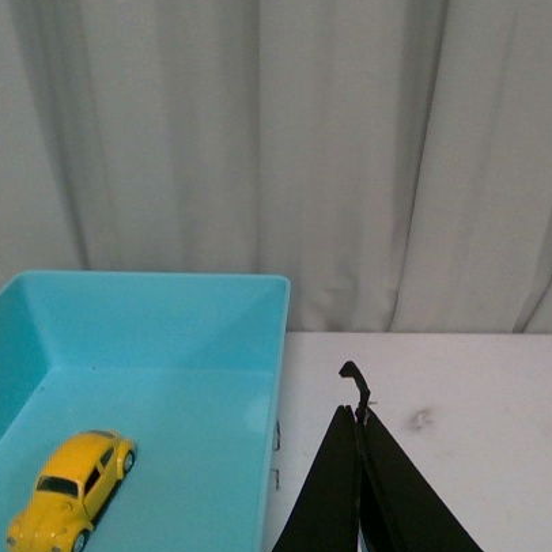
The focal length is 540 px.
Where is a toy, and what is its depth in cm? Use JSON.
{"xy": [48, 532], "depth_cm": 33.3}
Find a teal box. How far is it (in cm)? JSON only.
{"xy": [166, 360], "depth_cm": 51.3}
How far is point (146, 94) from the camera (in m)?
0.421
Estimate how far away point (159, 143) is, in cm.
44.4
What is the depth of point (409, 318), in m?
0.560
